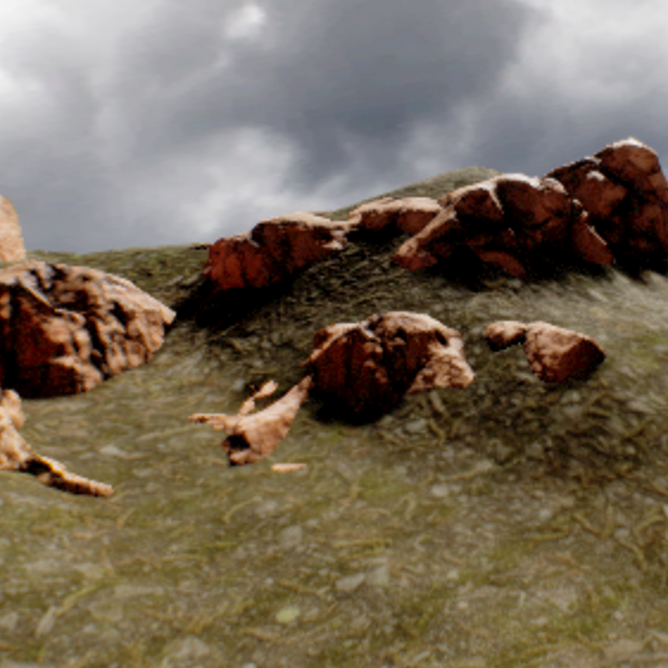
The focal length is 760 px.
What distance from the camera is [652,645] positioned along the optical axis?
1864 centimetres

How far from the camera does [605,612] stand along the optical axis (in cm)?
1988

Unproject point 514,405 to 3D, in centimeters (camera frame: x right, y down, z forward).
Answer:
(691, 264, 2874)

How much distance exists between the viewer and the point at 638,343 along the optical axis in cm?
3072

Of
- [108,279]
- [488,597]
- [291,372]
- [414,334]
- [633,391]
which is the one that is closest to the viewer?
[488,597]

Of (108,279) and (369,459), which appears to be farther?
(108,279)

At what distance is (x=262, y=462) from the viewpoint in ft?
97.9

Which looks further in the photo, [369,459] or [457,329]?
[457,329]

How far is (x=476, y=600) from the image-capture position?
21.1m

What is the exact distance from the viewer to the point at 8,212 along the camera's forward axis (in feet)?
240

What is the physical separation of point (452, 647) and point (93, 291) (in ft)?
86.4

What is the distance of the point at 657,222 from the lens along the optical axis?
44711 mm

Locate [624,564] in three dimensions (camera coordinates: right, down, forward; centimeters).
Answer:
(819, 639, 2147)

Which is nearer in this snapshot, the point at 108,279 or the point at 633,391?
the point at 633,391

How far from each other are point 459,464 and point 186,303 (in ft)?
76.3

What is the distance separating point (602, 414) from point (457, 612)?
9835 mm

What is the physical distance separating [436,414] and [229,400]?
9.56 m

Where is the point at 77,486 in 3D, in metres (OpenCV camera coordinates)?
(-7.70, 4.49, 27.95)

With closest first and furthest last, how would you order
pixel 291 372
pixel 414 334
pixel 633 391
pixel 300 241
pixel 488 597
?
pixel 488 597
pixel 633 391
pixel 414 334
pixel 291 372
pixel 300 241

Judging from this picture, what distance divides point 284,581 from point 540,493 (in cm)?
820

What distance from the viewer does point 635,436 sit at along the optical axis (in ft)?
85.2

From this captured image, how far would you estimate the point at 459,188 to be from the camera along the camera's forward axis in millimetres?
41720

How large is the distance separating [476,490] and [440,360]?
7265 millimetres
